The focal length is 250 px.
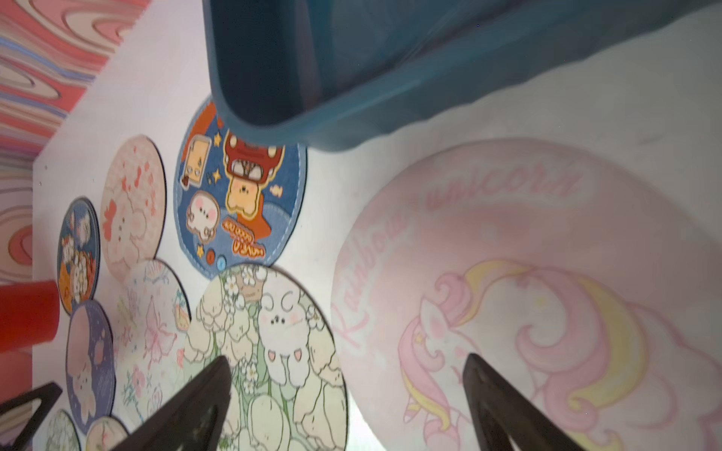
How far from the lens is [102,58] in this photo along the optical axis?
0.43m

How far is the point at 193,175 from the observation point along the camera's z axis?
0.27 m

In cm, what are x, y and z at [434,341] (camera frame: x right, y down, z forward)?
(4.8, 6.2, 14.4)

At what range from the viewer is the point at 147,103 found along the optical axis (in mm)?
334

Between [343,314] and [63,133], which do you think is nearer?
[343,314]

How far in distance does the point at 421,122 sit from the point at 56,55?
2.007ft

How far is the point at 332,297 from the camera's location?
178mm

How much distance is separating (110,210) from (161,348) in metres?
0.22

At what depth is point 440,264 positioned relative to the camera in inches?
5.71

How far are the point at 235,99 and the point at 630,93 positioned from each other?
189 mm

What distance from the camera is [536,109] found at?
0.421 ft

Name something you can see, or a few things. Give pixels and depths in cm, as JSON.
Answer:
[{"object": "tulip-and-rabbit coaster", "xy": [265, 339], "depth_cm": 20.5}, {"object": "pink unicorn coaster", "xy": [528, 272], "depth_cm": 12.5}]

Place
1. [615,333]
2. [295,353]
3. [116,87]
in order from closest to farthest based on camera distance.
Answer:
1. [615,333]
2. [295,353]
3. [116,87]

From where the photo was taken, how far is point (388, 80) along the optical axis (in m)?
0.09

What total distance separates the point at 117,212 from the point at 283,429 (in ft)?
1.17

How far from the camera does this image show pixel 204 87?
0.27 m

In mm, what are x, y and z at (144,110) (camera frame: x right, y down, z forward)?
(-271, -142, 335)

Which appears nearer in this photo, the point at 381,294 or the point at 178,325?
the point at 381,294
